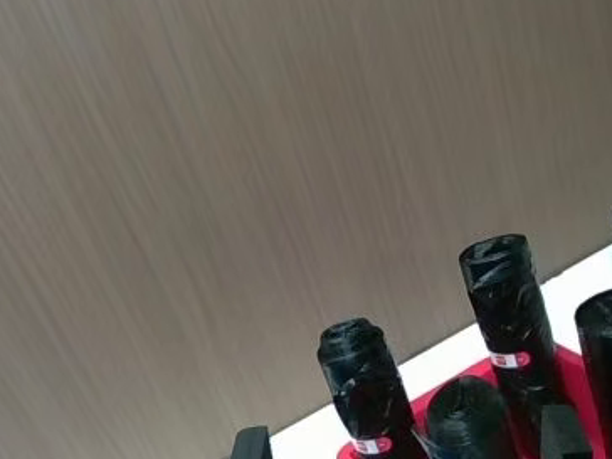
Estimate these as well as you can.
**Report the point-to-point distance between point x=365, y=406 and point x=76, y=142. Answer in m. Return JSON.**
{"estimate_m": 0.291}

**Give an estimate of the distance between point x=212, y=101 and point x=284, y=222. Answer in m. Return JSON.**
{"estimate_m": 0.118}

**What's the distance from my viewpoint to point x=284, y=222, in m? Return JSON.**
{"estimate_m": 0.578}

**depth from camera for point x=478, y=29
Answer in m. Return JSON.**
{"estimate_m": 0.604}

**Seen from the camera, which is farther off, point x=76, y=142 or point x=337, y=288? Return JSON.**
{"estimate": "point x=337, y=288"}

**How do point x=365, y=406 and point x=303, y=189 compare, which is closer to the camera? Return JSON.**
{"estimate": "point x=365, y=406"}

**distance camera point x=212, y=101
Answer in m. Return JSON.**
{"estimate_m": 0.537}

**Let me check the distance from point x=337, y=288 to point x=478, y=29. Answer in m. Return JSON.**
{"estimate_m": 0.275}

